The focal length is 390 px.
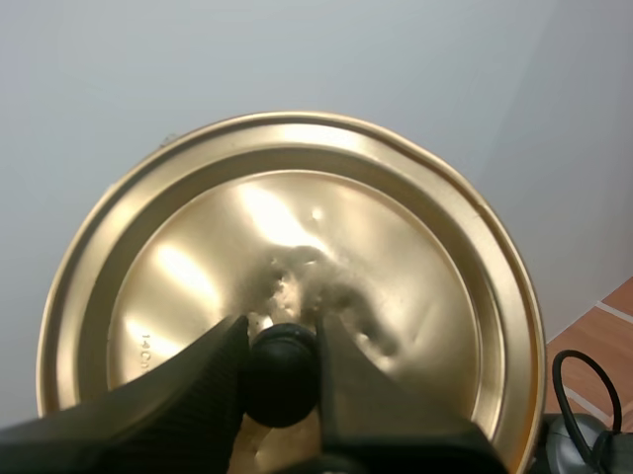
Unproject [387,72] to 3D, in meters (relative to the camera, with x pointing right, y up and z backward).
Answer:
(0.070, 0.179, -0.419)

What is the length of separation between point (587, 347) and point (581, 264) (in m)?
0.133

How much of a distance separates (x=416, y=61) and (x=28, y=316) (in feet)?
1.576

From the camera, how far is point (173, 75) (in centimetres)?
35.0

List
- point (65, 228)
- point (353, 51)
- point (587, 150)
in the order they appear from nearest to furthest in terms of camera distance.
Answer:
point (65, 228) → point (353, 51) → point (587, 150)

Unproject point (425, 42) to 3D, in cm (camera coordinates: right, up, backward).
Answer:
(11.4, 21.5, -42.5)

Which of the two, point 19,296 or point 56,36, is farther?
point 19,296

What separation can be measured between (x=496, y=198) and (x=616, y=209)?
0.252m

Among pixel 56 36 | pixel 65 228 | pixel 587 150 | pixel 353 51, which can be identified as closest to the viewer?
pixel 56 36

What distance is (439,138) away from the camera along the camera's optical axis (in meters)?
0.466

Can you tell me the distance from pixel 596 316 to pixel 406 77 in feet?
1.740

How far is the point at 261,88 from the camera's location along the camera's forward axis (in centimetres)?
38.0

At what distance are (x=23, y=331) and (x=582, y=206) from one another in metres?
0.734

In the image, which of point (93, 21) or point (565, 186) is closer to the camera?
point (93, 21)

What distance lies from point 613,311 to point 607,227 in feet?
0.470

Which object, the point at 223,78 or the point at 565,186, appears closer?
the point at 223,78

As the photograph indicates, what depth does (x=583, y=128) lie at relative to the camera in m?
0.539

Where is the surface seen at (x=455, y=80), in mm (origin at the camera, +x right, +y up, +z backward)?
(155, 184, -451)

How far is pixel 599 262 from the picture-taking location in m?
0.635

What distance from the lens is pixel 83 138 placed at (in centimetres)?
34.2

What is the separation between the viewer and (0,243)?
1.130 ft

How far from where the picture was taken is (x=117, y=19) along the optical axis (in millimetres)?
323

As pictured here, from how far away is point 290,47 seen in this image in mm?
378
